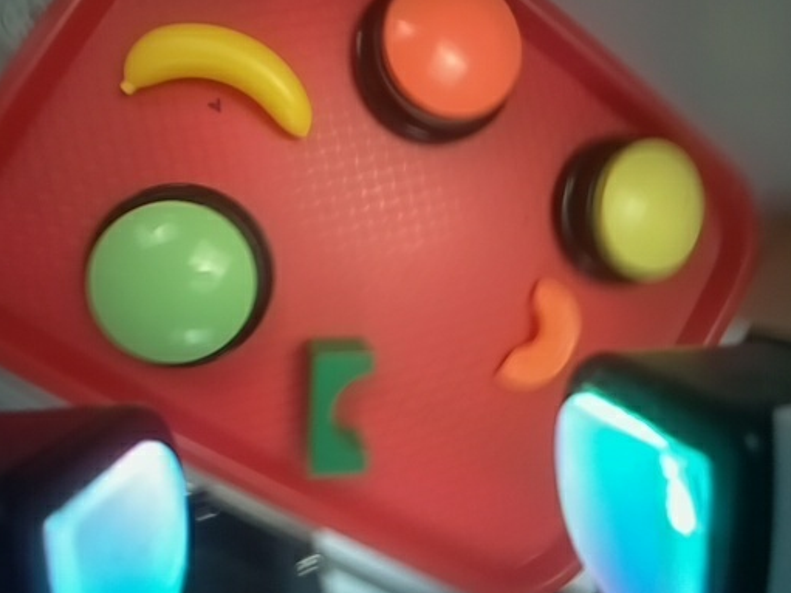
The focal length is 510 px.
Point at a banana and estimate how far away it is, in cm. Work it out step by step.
Position in the image: (180, 50)
Edges: (132, 49), (305, 93)
Apparent size = √((305 - 132)² + (93 - 49)²) = 179 px
Actual size ≈ 7.6 cm
Depth = focal length × actual size / apparent size = 510 × 7.6 / 179 = 21.7 cm
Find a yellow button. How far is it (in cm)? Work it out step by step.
Position in the image: (647, 209)
Edges: (648, 140), (648, 281)
Apparent size = 281 - 140 = 141 px
Actual size ≈ 7.7 cm
Depth = focal length × actual size / apparent size = 510 × 7.7 / 141 = 27.9 cm
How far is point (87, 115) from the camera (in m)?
0.227
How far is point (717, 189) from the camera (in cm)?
31.6
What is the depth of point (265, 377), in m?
0.256
